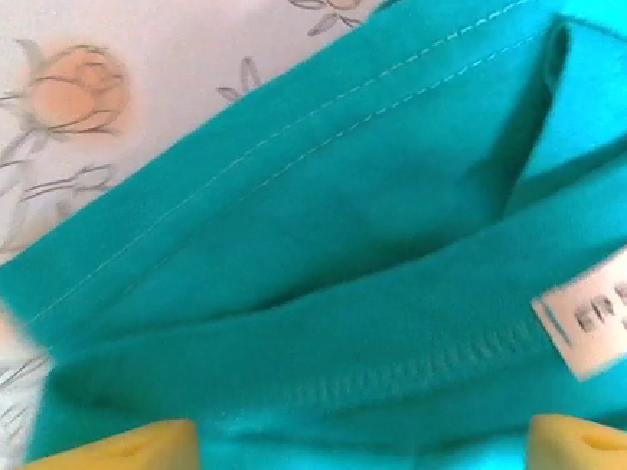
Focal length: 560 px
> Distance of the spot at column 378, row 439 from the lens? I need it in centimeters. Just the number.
11
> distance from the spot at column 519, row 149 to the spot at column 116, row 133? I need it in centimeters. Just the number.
8
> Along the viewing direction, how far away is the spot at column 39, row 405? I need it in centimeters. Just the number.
11
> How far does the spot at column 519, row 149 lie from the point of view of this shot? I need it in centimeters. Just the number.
11
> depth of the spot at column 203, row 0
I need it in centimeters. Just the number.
11
